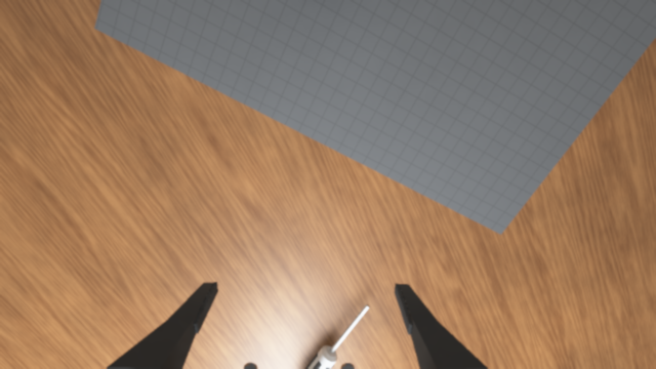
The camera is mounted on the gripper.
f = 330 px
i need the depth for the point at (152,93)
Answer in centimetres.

22.5

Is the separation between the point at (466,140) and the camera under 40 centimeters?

Yes.

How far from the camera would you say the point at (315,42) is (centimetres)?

21.1

